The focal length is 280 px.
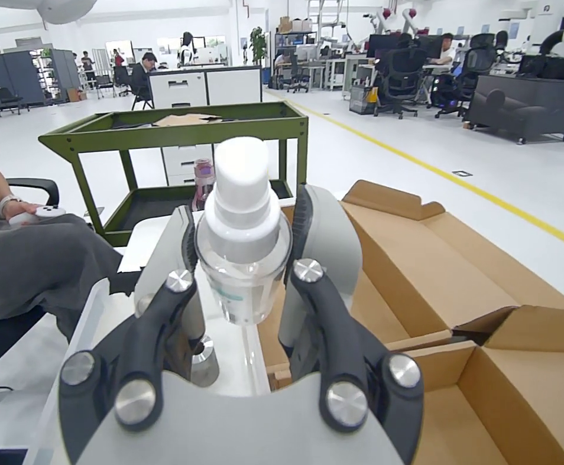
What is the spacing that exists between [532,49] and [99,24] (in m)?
6.852

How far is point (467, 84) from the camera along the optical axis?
3.711 m

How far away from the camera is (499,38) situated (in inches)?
120.53

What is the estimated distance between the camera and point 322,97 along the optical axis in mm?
5571

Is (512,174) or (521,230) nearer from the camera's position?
(521,230)

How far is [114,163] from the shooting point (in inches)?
110.07

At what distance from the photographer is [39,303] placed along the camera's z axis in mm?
560

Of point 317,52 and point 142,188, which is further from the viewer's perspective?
point 317,52

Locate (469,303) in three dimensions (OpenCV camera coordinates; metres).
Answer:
(0.240, 0.091, 0.381)

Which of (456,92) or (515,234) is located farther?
(456,92)

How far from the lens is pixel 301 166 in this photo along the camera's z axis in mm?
803

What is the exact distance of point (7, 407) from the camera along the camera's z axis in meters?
0.517

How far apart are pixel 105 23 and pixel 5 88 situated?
225.7cm

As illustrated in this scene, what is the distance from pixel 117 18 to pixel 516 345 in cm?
704.2

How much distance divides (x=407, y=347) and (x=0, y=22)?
8087 mm

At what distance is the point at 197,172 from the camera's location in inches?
36.80

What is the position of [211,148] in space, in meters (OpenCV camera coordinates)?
(-0.512, -0.604, 1.951)

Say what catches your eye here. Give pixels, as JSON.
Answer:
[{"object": "spray bottle", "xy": [239, 192]}]
